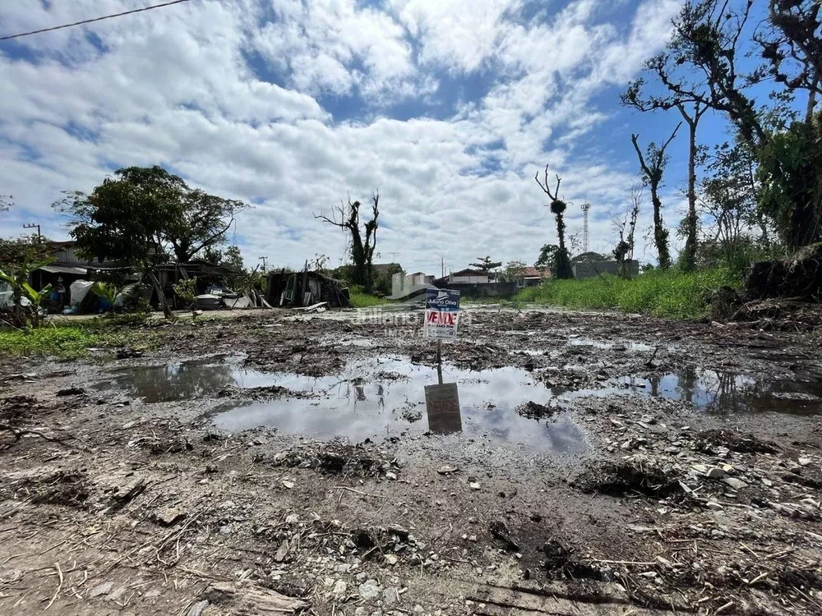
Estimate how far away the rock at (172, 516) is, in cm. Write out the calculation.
Opposite edges: (157, 522), (181, 509)
Real span ≈ 16.1 cm
Span in pixels = √((181 - 157)² + (522 - 509)²) = 27 px
Focal length ≈ 360 px
Depth = focal length × real span / span in pixels = 360 × 16.1 / 27 = 214.7 cm
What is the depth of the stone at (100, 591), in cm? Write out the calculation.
Opposite edges: (87, 593), (112, 586)
Real span ≈ 11.9 cm
Span in pixels = √((112 - 87)² + (593 - 586)²) = 26 px
Depth = focal length × real span / span in pixels = 360 × 11.9 / 26 = 164.8 cm
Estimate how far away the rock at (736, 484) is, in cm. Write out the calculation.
Opposite edges: (722, 479), (747, 485)
Real span ≈ 17.0 cm
Span in pixels = √((747 - 722)² + (485 - 479)²) = 26 px
Depth = focal length × real span / span in pixels = 360 × 17.0 / 26 = 235.4 cm
